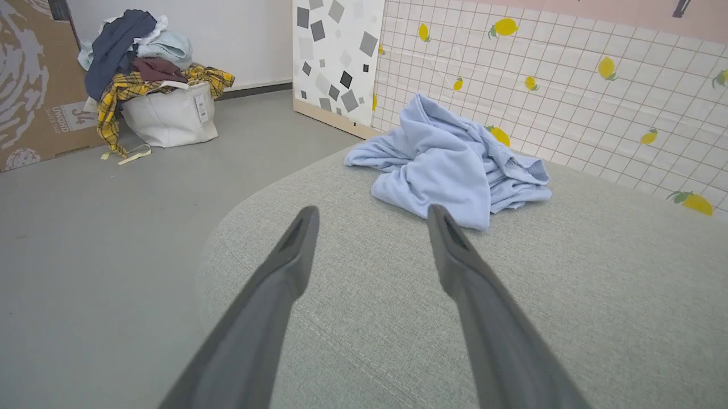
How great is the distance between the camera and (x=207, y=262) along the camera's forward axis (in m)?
0.308

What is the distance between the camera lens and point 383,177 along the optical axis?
1.082 feet

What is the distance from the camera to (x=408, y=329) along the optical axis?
21.7cm

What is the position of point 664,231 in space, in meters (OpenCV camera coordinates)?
(0.367, 0.045, 0.320)

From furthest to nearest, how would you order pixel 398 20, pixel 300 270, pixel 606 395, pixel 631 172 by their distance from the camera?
1. pixel 398 20
2. pixel 631 172
3. pixel 606 395
4. pixel 300 270

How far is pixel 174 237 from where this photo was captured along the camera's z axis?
28.94 inches

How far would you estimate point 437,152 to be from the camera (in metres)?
0.297

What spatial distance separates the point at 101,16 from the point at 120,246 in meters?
0.998

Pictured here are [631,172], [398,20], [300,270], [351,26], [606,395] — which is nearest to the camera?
[300,270]

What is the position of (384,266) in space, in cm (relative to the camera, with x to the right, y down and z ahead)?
(2.1, 6.7, 25.9)

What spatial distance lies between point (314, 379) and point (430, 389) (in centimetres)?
8.4

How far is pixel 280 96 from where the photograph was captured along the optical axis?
179.4 cm

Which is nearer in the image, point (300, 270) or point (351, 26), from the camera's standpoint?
point (300, 270)

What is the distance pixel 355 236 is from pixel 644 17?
939mm

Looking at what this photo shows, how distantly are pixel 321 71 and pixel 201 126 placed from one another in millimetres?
592

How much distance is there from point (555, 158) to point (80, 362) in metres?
1.286

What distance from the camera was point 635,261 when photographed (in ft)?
0.897

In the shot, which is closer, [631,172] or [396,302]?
[396,302]

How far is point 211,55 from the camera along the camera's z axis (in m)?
1.453

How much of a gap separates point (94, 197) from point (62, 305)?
1.362 feet

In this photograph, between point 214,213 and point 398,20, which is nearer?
point 214,213

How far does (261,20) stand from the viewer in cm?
156.7

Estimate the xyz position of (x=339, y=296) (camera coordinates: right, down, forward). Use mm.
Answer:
(-19, 87, 238)
